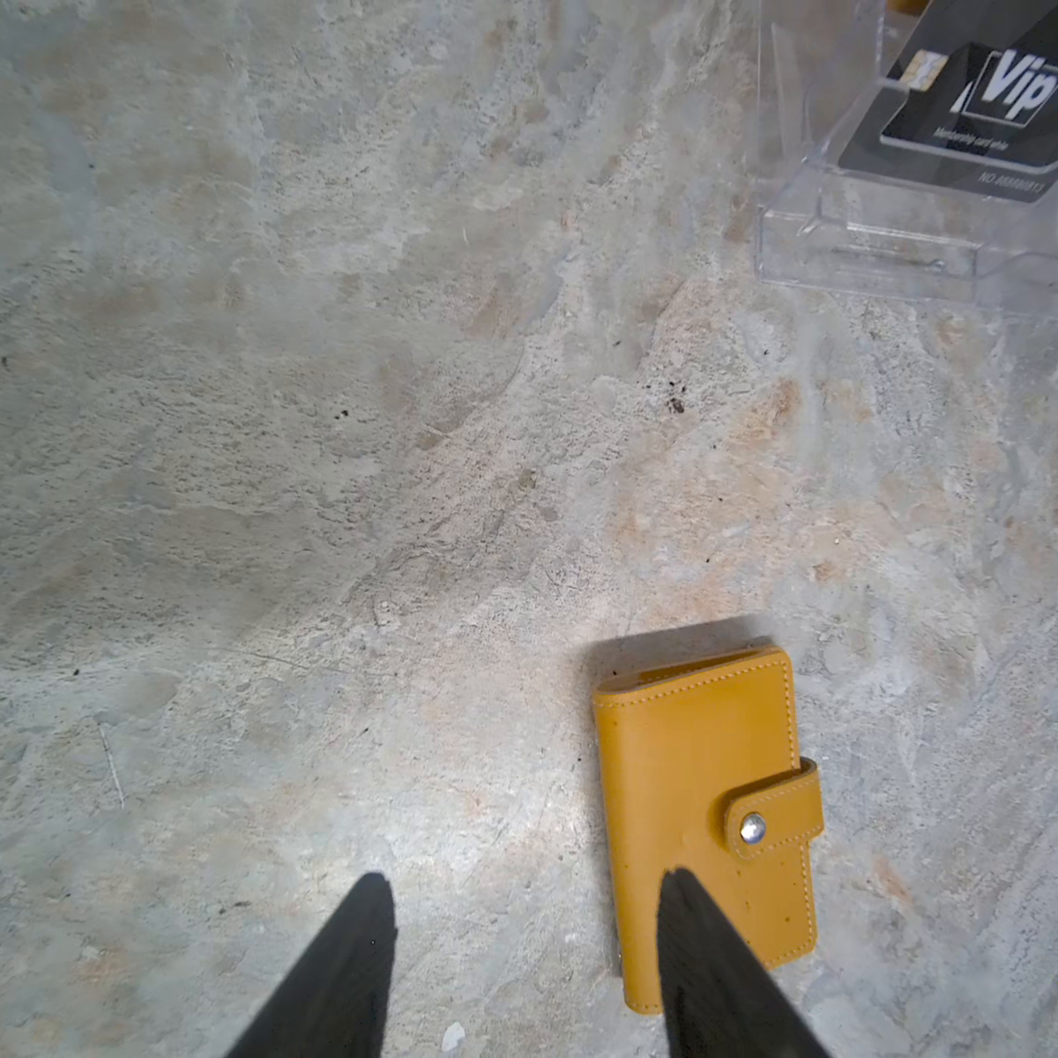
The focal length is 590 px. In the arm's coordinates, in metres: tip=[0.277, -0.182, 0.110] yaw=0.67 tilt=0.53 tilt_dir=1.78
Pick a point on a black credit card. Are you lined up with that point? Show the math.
Black credit card: at (989, 102)
Going straight down, the gripper lands at: (454, 724)
Gap right in the picture ~ 0.159 m
Gap up in the picture ~ 0.180 m
Picture right, in the arm's axes = (cos(yaw), sin(yaw)) = (cos(0.67), sin(0.67)) = (0.784, 0.621)
Picture up, in the arm's axes = (-sin(yaw), cos(yaw)) = (-0.621, 0.784)
Move = gap right * picture right + gap up * picture up = 0.159 * (0.784, 0.621) + 0.180 * (-0.621, 0.784) = (0.013, 0.240) m
Goal = tip + move = (0.277, -0.182) + (0.013, 0.240) = (0.290, 0.058) m
Length of the move = sqrt(0.013**2 + 0.240**2) = 0.240 m
Lined up (within 0.02 m)? 0.240 >= 0.02, so no
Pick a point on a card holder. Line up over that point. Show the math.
Card holder: at (706, 824)
Going straight down, the gripper lands at: (454, 724)
Gap right in the picture ~ 0.082 m
Gap up in the picture ~ -0.033 m
Picture right, in the arm's axes = (cos(yaw), sin(yaw)) = (cos(0.67), sin(0.67)) = (0.784, 0.621)
Picture up, in the arm's axes = (-sin(yaw), cos(yaw)) = (-0.621, 0.784)
Move = gap right * picture right + gap up * picture up = 0.082 * (0.784, 0.621) + (-0.033) * (-0.621, 0.784) = (0.085, 0.025) m
Goal = tip + move = (0.277, -0.182) + (0.085, 0.025) = (0.362, -0.157) m
Length of the move = sqrt(0.085**2 + 0.025**2) = 0.089 m
Lined up already (within 0.02 m)? 0.089 >= 0.02, so no
